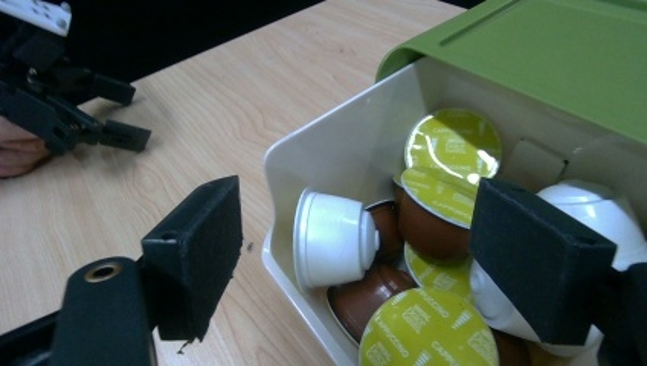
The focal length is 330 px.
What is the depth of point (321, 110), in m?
0.346
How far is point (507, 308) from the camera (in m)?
0.133
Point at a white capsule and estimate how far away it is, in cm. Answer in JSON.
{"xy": [331, 237], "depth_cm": 15.4}
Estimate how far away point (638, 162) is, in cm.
14.2
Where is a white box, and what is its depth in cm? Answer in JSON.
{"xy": [336, 153], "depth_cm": 17.2}
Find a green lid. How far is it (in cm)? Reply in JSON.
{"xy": [550, 52], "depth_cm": 15.6}
